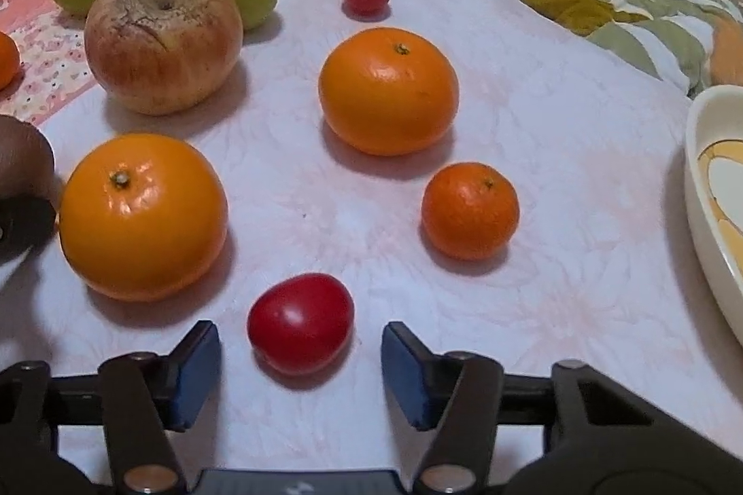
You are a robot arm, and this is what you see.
If a printer prints this photo starting from its top edge, which of the brownish apple or the small red tomato near <300, 323> gets printed first? The brownish apple
Suppose a pointer is wrongly resting on the brownish apple instead of the small red tomato near <300, 323>. To fix it, should it slide left or right in the picture? Right
After setting the jaws for the brownish apple and then reaching for the small red tomato near <300, 323>, is the jaw gap too narrow or too wide? Too wide
If this photo were rotated a quarter turn anticlockwise, which part would the brownish apple end up in, top or bottom? Bottom
To describe the brownish apple compared to the small red tomato near <300, 323> in real life, which word is accurate, bigger or smaller? Bigger
